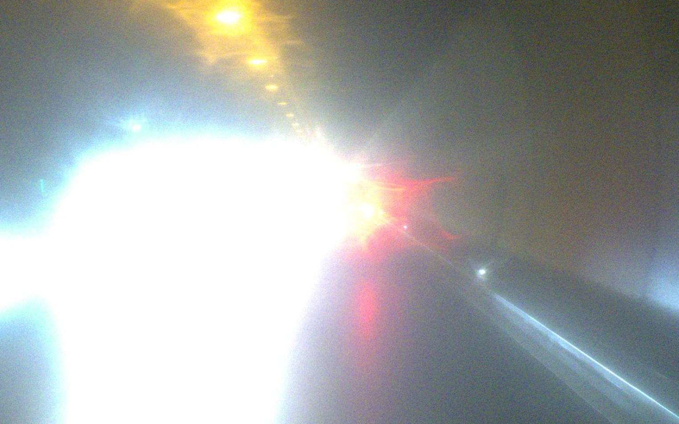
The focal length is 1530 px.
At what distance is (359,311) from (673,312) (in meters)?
11.5

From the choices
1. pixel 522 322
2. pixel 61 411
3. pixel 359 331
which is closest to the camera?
pixel 61 411

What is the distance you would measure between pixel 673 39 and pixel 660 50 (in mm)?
226

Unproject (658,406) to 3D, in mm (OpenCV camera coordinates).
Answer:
(2131, 1295, 10207)

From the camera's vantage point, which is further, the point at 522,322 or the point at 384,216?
the point at 384,216

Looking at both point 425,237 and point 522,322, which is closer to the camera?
point 522,322

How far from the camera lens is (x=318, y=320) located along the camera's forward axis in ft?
86.5

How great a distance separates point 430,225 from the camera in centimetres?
2638

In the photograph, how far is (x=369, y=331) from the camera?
26252mm

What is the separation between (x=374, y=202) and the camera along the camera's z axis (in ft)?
87.0

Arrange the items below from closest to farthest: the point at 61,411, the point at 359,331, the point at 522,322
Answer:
the point at 61,411 → the point at 522,322 → the point at 359,331

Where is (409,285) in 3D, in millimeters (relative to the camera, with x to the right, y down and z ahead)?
(1212, 1270, 26434)

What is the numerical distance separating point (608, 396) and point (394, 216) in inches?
619

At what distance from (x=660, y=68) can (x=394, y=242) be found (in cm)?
994

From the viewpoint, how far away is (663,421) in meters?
9.45

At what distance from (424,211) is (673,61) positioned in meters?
10.9

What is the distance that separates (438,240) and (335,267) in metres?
1.85

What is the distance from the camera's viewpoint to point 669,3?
16121 mm

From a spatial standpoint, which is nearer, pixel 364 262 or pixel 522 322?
pixel 522 322

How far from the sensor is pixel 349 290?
86.7ft

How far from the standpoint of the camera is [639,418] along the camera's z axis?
971cm

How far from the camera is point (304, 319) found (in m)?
26.5

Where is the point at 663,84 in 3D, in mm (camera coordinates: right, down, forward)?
(3621, -1415, 17067)
